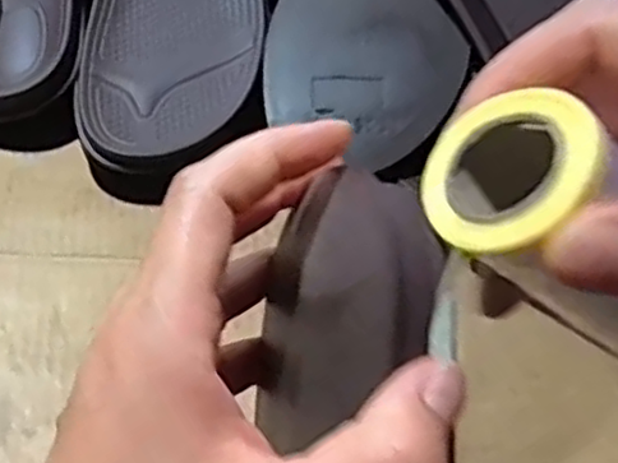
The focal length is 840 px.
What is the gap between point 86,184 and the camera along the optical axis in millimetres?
444

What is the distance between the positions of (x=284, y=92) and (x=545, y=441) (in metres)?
0.21

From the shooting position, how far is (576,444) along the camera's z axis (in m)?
0.41

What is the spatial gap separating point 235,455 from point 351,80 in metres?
0.30

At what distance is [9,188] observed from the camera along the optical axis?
0.43 m

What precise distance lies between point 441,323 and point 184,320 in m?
0.06

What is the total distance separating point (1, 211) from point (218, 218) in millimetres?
259

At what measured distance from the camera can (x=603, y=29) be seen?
0.21 m

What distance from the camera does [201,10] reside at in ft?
1.55

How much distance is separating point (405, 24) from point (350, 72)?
0.148 feet

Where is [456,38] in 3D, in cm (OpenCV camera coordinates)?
(7.3, -10.3, 47.9)

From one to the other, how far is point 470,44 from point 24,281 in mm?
266

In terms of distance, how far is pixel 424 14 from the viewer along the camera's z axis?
48.5 centimetres

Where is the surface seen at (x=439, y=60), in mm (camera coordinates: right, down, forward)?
(64, -91, 474)

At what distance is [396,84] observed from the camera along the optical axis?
46.1cm

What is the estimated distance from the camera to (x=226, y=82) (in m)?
0.46

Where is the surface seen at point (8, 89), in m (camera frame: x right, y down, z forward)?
(-0.165, -0.078, 0.437)

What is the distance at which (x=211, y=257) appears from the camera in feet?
0.65
